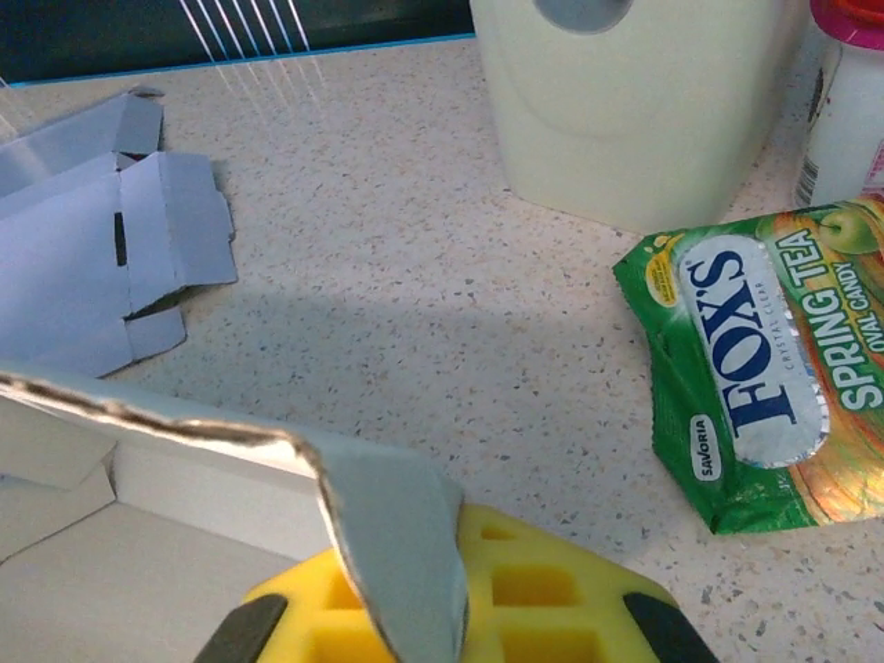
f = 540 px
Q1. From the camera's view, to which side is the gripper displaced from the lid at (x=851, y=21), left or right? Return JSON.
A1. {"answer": "left"}

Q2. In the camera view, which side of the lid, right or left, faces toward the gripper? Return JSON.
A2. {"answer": "left"}

